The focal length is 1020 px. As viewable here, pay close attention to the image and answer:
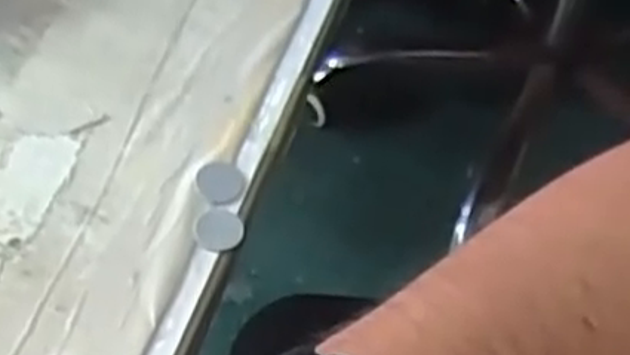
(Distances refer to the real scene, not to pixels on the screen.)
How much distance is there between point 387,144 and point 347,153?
0.182 ft

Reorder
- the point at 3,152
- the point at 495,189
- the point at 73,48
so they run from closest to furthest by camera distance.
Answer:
the point at 3,152
the point at 73,48
the point at 495,189

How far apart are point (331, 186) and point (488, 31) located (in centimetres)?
38.9

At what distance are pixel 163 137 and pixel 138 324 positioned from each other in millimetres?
84

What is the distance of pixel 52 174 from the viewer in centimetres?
37.3

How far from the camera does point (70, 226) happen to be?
1.177 ft

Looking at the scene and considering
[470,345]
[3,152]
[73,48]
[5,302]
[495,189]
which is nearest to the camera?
[470,345]

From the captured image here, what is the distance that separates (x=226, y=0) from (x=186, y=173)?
9.9cm

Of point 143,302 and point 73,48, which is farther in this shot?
point 73,48

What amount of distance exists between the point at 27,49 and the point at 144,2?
0.06 m

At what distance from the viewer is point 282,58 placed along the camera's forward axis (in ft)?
1.39

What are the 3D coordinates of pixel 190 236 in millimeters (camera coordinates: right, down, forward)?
(-44, 21, 361)

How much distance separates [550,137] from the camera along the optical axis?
128.8 cm

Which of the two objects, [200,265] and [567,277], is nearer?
[567,277]

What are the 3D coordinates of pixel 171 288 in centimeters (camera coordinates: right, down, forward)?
(-5.0, 3.8, 34.7)

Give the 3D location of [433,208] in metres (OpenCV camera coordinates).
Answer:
(0.156, 0.042, 1.364)

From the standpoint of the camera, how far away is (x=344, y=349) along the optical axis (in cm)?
26.4

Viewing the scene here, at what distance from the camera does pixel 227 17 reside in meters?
0.43

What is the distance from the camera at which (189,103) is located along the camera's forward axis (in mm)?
401

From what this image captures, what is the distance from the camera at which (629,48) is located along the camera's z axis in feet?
4.33

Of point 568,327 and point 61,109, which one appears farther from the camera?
point 61,109

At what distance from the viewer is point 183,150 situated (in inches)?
15.15
